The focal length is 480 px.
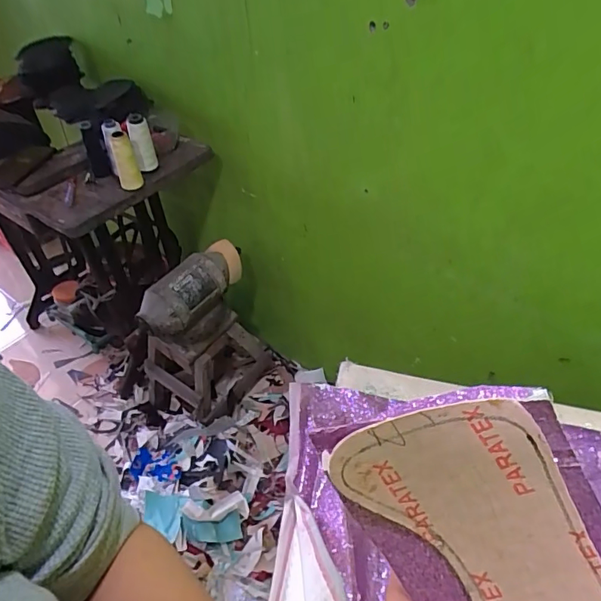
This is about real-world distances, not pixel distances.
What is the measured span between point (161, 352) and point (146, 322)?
0.229 metres

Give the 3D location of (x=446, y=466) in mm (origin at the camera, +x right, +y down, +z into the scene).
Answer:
(54, 61, 176)

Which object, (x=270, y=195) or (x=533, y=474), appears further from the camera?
(x=270, y=195)

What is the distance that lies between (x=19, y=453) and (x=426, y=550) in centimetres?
19.0

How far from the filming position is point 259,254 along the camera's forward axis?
4.695ft

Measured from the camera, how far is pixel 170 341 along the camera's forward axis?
121.6 cm

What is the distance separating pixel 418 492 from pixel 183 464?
1302 mm

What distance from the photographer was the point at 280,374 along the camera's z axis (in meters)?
1.574

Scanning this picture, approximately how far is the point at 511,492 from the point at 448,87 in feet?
2.673

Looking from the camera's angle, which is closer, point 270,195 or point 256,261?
point 270,195

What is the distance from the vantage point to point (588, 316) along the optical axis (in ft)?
2.722

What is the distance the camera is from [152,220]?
1.331 metres

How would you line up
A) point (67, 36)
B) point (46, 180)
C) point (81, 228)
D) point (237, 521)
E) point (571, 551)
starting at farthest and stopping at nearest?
point (67, 36), point (237, 521), point (46, 180), point (81, 228), point (571, 551)

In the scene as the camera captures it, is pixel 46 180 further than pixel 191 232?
No

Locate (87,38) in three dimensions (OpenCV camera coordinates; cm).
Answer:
(-59.3, -73.1, 133.4)

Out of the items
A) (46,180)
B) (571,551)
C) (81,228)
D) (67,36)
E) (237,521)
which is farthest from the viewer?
(67,36)

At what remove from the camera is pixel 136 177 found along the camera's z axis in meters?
1.032

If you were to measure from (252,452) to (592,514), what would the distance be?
1.234 m

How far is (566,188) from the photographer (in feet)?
2.437

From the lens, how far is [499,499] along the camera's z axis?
17.4cm

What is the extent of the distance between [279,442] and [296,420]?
82.7cm

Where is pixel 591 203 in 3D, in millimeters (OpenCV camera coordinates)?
(445, -148, 731)

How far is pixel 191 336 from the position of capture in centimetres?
120.3
